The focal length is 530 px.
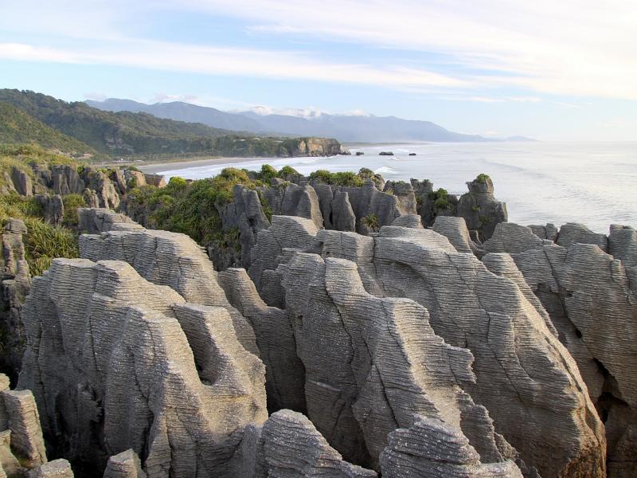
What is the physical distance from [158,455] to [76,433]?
320 cm

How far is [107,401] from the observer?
33.9 feet

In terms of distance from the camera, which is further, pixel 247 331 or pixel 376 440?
pixel 247 331

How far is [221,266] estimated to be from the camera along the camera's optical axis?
28251 millimetres

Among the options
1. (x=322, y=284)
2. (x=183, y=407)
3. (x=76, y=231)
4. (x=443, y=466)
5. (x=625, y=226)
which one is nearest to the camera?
(x=443, y=466)

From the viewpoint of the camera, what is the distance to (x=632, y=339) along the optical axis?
1318 cm

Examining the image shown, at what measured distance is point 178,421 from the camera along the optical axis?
9.38 metres

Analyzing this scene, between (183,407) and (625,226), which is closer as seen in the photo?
(183,407)

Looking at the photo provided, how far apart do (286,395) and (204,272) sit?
3631 mm

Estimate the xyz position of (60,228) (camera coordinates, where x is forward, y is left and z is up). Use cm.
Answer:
(2460, 1173, 49)

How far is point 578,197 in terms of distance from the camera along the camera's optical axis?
66.2 m

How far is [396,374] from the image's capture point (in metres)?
9.72

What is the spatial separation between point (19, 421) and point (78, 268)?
325 cm

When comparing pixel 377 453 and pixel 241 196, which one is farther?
pixel 241 196

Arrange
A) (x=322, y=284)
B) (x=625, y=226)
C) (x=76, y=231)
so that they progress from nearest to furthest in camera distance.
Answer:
(x=322, y=284)
(x=625, y=226)
(x=76, y=231)

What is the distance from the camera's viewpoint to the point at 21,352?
14.9 meters

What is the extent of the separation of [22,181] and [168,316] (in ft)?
117

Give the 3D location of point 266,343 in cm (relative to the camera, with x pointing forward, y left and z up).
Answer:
(1288, 126, -253)

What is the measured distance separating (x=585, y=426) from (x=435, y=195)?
23020 mm

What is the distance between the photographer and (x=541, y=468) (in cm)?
1143

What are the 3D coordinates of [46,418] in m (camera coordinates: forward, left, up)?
(12.20, 6.14, -4.06)

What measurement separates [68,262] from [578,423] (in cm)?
1145

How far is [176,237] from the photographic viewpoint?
13.3 metres
